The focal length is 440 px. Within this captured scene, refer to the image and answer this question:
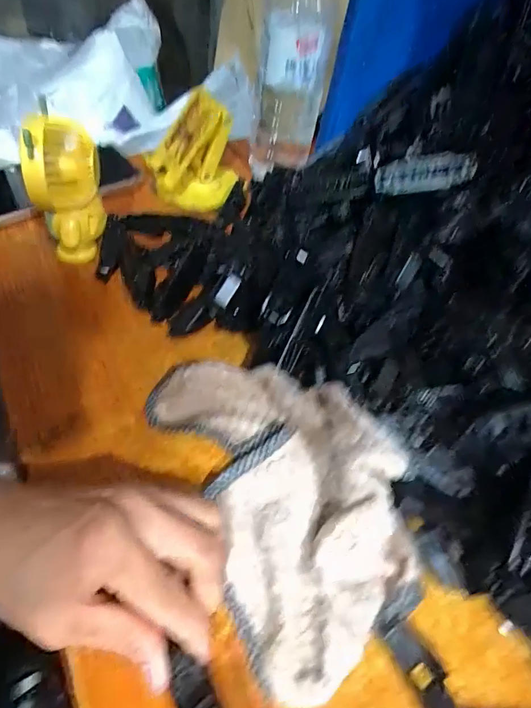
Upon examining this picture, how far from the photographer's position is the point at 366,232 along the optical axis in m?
0.334

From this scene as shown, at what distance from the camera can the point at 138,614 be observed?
195mm

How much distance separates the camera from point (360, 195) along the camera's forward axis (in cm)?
34.9

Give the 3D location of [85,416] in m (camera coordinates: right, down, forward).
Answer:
(-0.116, 0.039, 0.281)

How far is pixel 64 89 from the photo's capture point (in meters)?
0.842

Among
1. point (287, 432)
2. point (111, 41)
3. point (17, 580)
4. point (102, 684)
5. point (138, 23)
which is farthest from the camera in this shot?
point (138, 23)

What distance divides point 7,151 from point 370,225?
40.5cm

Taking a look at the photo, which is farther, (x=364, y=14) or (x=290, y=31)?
(x=290, y=31)

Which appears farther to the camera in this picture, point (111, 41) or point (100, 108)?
point (100, 108)

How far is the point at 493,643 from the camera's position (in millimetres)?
237

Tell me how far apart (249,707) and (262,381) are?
0.522 feet

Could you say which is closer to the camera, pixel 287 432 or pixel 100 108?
pixel 287 432

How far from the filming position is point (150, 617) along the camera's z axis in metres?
0.190

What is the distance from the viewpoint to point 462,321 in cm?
28.4

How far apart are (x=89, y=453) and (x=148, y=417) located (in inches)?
1.59

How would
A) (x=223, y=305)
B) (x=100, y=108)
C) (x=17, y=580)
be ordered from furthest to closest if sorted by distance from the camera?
(x=100, y=108), (x=223, y=305), (x=17, y=580)

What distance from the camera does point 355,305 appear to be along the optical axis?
0.309 meters

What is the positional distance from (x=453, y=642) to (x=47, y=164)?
378 mm

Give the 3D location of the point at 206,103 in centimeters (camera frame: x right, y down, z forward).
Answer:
(-5.6, -23.7, 39.6)

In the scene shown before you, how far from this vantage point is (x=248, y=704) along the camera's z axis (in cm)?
20.8

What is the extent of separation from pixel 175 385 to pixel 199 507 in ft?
0.301

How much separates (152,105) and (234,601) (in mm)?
1008

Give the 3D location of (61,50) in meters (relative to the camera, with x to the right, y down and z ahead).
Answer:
(-0.414, -0.617, 0.834)
